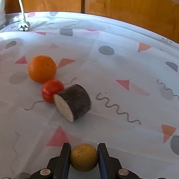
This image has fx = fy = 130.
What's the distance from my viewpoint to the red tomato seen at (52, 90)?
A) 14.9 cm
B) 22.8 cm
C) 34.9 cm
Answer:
A)
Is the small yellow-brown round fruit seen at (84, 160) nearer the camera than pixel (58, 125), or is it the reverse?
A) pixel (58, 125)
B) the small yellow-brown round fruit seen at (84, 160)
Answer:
B)
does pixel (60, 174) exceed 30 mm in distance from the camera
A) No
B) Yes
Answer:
B)
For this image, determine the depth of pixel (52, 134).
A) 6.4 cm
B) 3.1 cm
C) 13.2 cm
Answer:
C)
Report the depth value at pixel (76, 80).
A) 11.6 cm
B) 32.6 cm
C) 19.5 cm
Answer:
C)
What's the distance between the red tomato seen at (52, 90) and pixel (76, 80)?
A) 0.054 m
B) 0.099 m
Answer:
A)
